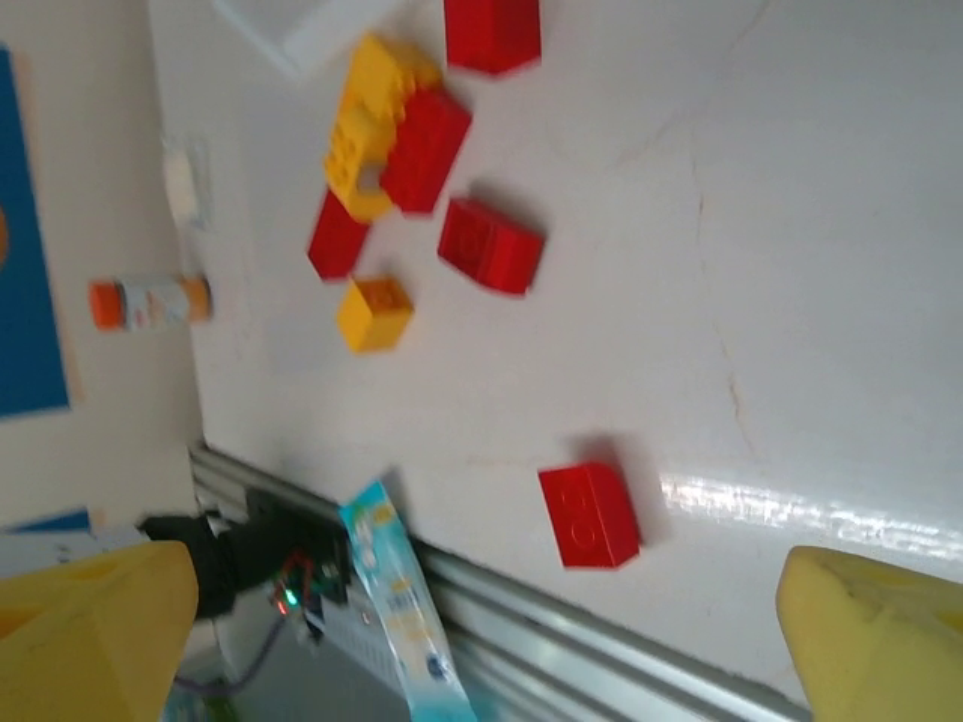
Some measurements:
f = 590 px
Suppose the picture is rotated 180 degrees. Which side of the gripper would the red lego at (587, 495) then be on, right or left?
1) left
2) right
Answer: 1)
If you traced a finger across the picture starting from its left side, would it hit the yellow lego at (376, 312) after the red lego at (587, 495)?
1) yes
2) no
Answer: 2)
If a level laser beam moves downward across the image from its top, which of the yellow lego at (376, 312) or the red lego at (587, 495) does it cross first?
1) the red lego
2) the yellow lego
Answer: 2)
During a left-to-right gripper sweep in the camera's view, is the yellow lego at (376, 312) reached after or before the gripper's present spot?
1) after
2) before
Answer: 2)
Which is nearer to bumping into the top border of the picture: the yellow lego at (376, 312) or the red lego at (587, 495)?
1) the yellow lego
2) the red lego
Answer: 1)
